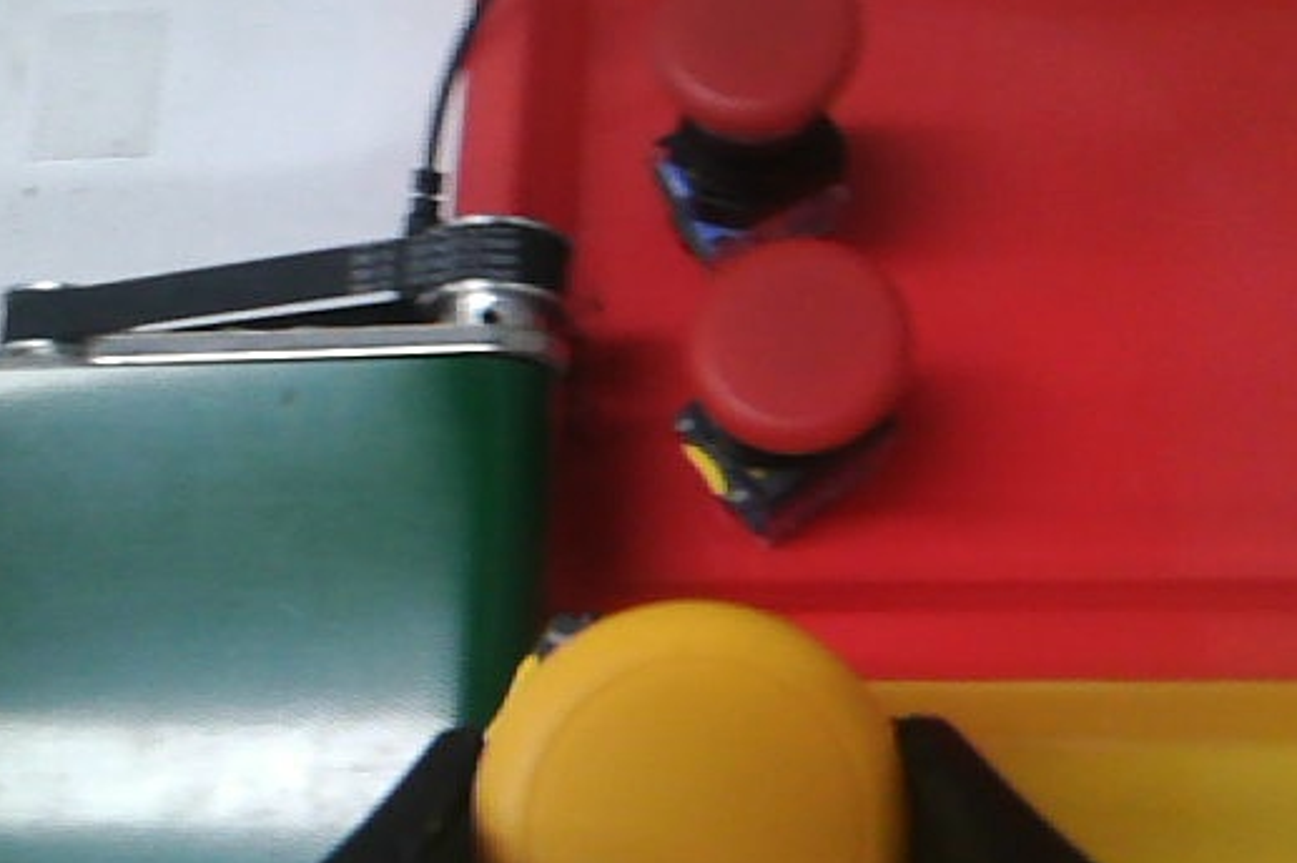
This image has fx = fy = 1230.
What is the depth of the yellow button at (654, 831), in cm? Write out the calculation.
Real size ~ 3.4 cm
Edge pixels: (481, 847), (901, 809)
Size in pixels = sqrt((901 - 481)**2 + (847 - 809)**2) = 422 px
Distance from the camera = focal length * real size / size in pixels = 1230 * 3.4 / 422 = 9.9 cm
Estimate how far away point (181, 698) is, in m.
0.21
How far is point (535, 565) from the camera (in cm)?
21.6
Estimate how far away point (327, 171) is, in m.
0.30
